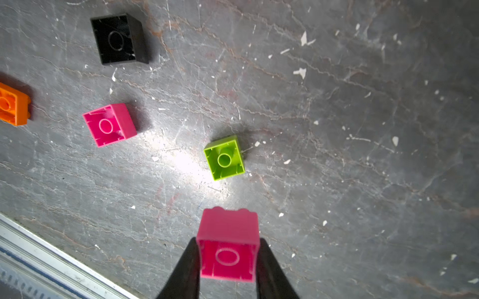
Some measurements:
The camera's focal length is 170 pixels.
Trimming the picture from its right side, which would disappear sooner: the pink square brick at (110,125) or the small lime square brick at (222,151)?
the small lime square brick
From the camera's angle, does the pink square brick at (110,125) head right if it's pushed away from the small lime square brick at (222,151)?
no
